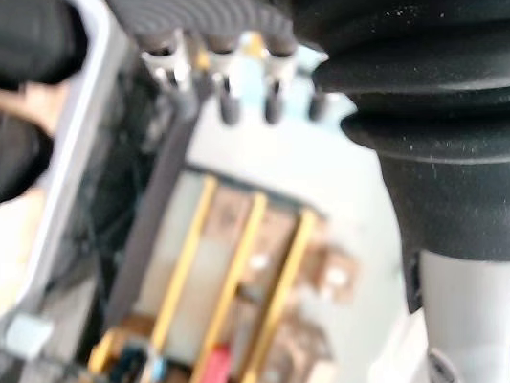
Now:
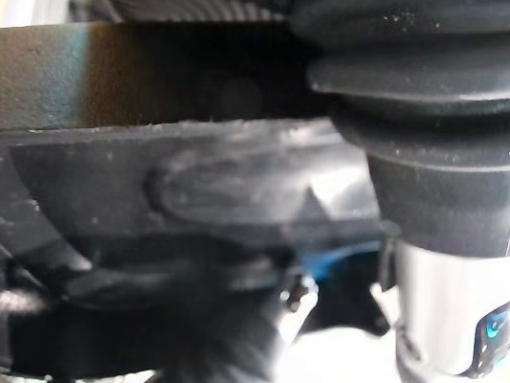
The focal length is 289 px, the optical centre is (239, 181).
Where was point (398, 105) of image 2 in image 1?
on the gripper
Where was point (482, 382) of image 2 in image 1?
out of view
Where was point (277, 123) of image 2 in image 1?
moved
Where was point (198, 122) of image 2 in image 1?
moved
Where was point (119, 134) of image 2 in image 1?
moved
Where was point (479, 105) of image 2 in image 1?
on the gripper
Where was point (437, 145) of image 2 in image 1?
on the gripper
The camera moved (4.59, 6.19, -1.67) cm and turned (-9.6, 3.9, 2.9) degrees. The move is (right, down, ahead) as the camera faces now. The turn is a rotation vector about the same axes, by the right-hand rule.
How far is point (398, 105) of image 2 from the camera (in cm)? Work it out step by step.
Match in image 1: it moves with the camera, so can't triangulate
Estimated depth ≈ 6.2 cm
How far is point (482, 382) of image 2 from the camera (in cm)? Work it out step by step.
Match in image 1: out of view, so can't triangulate
Estimated depth ≈ 12.6 cm
